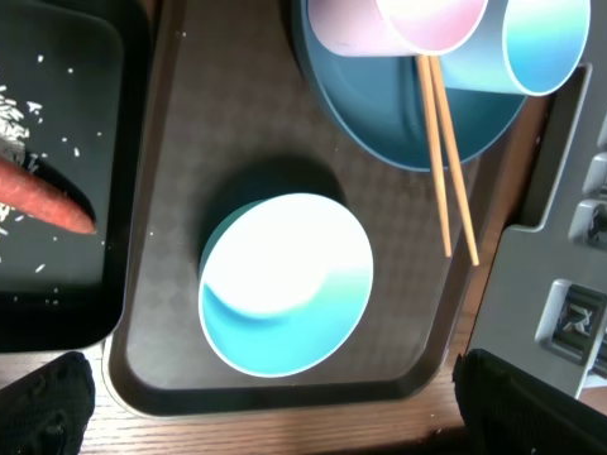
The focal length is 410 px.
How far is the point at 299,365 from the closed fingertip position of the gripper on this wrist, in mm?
187

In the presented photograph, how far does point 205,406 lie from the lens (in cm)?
28.8

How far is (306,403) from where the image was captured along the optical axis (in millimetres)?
328

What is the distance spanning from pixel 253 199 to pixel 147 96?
95 mm

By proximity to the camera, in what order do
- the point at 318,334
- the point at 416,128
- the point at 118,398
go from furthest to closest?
the point at 416,128, the point at 318,334, the point at 118,398

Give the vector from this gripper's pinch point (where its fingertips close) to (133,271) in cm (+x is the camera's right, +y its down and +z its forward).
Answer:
(-9.8, -0.6, 15.5)

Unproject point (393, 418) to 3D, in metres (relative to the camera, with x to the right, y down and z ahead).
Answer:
(0.087, 0.186, 0.405)

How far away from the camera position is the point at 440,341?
391 millimetres

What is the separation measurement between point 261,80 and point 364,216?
5.16 inches

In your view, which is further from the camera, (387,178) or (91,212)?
(387,178)

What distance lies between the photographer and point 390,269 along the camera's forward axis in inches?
13.89

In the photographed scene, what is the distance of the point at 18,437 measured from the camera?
66 millimetres

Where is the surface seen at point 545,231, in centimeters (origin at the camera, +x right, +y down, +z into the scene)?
(21.6, 0.4, 38.3)

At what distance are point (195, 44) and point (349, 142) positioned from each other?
0.126 meters

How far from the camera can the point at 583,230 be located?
36.4 centimetres

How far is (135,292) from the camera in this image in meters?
0.254

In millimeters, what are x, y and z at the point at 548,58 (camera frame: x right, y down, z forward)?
(158, -109, 277)

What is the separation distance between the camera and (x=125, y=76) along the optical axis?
224mm

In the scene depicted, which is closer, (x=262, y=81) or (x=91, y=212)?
(x=91, y=212)

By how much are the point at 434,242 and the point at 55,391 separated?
0.336 meters

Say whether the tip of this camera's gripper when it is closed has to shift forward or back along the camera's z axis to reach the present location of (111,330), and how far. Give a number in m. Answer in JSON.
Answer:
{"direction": "forward", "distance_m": 0.119}

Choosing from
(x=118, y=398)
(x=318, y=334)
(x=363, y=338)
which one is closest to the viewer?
(x=118, y=398)

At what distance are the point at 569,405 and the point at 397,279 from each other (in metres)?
0.293

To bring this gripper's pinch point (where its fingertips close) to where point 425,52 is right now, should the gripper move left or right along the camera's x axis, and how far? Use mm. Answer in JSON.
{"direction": "right", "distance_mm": 70}

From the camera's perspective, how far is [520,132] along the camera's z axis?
393 millimetres

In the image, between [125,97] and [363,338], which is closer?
[125,97]

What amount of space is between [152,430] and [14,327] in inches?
5.03
